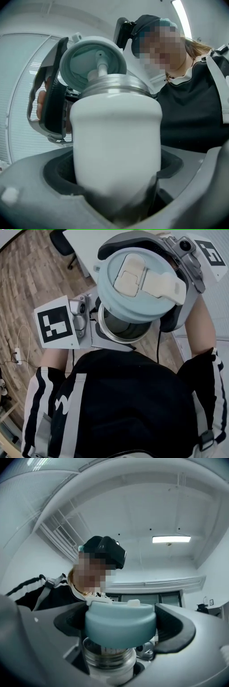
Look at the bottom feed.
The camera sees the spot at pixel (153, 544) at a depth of 84.4 in.
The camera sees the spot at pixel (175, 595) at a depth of 79.6 in.
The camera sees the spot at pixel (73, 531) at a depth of 84.5 in.
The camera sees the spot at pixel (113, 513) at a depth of 61.6 in.
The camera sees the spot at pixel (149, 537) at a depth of 77.2 in.
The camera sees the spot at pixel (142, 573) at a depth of 102.4 in.
